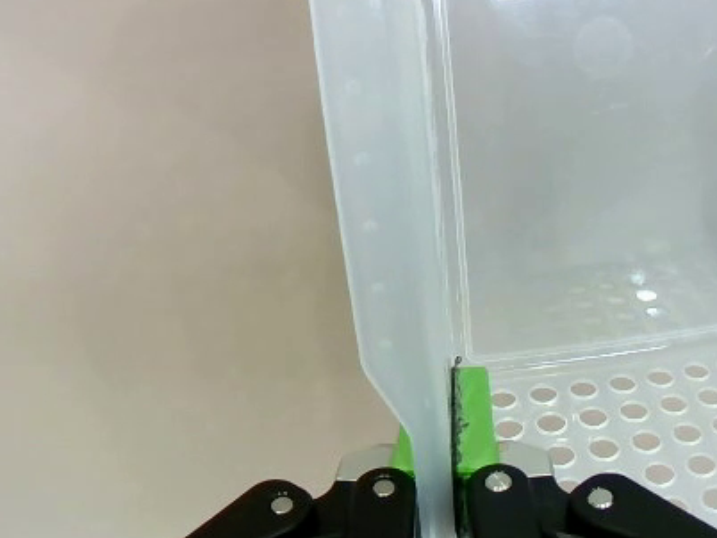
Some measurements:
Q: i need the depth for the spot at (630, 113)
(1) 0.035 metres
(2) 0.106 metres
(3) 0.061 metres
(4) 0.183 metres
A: 4
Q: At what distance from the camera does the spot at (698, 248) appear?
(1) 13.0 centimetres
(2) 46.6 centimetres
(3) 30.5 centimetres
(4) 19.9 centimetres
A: 4
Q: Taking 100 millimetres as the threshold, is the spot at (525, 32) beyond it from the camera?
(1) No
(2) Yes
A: 2
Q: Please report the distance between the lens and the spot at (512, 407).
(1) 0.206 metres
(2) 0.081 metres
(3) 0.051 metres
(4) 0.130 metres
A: 1
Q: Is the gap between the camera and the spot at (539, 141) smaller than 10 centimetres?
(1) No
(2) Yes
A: 1
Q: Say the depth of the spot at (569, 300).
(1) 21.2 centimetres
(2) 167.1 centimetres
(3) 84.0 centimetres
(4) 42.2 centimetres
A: 1
